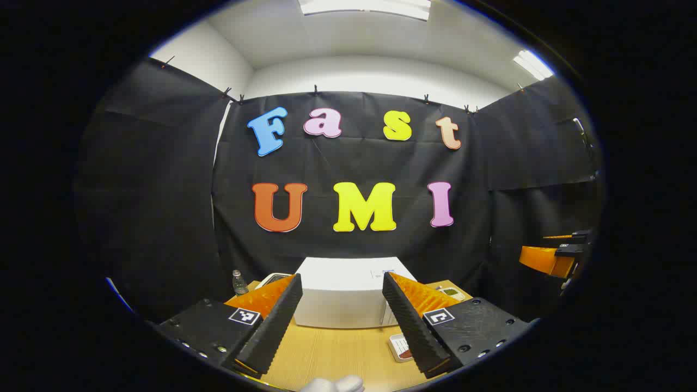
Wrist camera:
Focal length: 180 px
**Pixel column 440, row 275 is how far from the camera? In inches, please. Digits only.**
33.3

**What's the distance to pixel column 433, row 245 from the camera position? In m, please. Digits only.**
0.875

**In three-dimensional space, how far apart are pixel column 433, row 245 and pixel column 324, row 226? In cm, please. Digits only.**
63.2

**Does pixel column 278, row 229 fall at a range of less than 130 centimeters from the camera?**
Yes

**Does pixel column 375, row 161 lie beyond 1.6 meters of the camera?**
No

